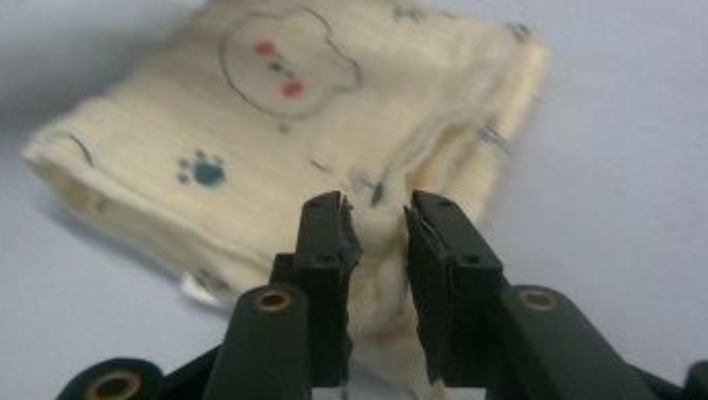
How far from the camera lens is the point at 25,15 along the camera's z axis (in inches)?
9.41

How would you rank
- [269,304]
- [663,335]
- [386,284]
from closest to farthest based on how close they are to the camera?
[269,304] → [386,284] → [663,335]

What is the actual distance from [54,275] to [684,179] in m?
0.22

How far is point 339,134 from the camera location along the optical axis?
0.16m

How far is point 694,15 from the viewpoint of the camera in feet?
0.67

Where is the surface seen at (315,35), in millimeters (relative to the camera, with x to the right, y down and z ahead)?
(-16, -68, 186)

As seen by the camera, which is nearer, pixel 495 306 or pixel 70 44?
pixel 495 306

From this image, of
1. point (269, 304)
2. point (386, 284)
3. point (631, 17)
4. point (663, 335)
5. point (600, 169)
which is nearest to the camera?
point (269, 304)

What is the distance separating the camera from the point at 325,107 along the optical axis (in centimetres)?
16.7

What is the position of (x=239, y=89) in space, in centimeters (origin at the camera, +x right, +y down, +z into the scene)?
(-4.5, -4.3, 17.1)

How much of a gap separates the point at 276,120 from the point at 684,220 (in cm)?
14.2

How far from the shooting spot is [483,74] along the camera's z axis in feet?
0.56

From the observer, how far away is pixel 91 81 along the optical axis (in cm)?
20.5

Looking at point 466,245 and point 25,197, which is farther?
point 25,197

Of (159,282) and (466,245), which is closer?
(466,245)

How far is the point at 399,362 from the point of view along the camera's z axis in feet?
0.35

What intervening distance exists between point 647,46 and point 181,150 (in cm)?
19.7

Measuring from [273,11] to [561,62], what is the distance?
0.413 ft

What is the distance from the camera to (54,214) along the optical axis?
164 mm

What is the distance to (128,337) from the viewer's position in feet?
0.45

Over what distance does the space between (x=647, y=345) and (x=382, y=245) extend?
0.282ft

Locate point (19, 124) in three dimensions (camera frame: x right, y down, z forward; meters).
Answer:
(-0.149, -0.034, 0.191)
